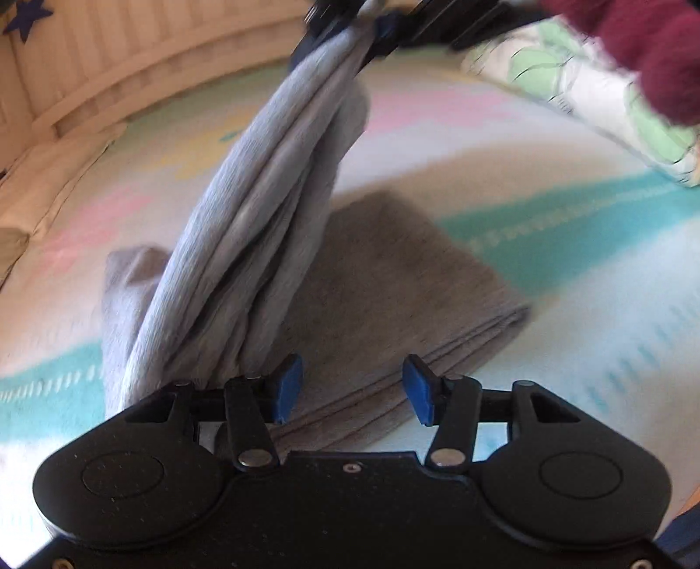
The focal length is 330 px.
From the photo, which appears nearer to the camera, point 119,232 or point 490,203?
point 490,203

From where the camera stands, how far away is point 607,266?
0.688ft

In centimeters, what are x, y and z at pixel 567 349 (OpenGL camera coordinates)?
(13.3, -3.8, -17.4)

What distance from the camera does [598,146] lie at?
34.5 cm

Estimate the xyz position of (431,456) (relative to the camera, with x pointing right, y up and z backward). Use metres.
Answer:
(0.016, -0.035, -0.061)

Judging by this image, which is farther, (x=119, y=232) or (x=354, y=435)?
(x=119, y=232)

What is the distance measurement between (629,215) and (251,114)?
2.237 ft

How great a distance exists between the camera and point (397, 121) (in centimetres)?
43.8

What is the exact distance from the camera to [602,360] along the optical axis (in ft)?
0.536

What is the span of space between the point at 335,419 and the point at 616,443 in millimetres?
132

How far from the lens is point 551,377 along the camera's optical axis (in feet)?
0.542

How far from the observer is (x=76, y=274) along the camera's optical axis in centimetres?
32.3

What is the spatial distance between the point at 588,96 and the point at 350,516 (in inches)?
22.83

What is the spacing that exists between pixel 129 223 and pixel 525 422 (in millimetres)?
500

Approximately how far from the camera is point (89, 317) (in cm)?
25.5

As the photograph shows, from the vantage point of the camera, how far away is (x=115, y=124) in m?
0.831

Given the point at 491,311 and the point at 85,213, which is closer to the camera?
the point at 491,311
